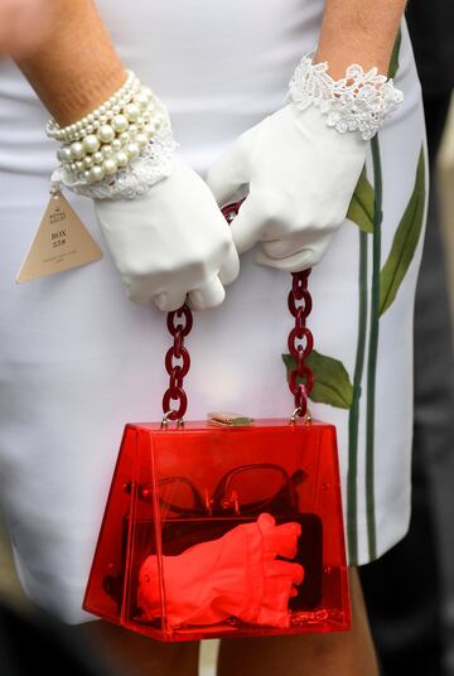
- Tell me how wide the white glove @ (289, 186) is. A rough figure will do.
- 0.1 m or so.
- Compared to 0.4 m, is the red transparent handbag wider?
- No
- The length of the pearl bracelet @ (116, 145) is what? A rough figure will do.
- That's around 0.1 m.
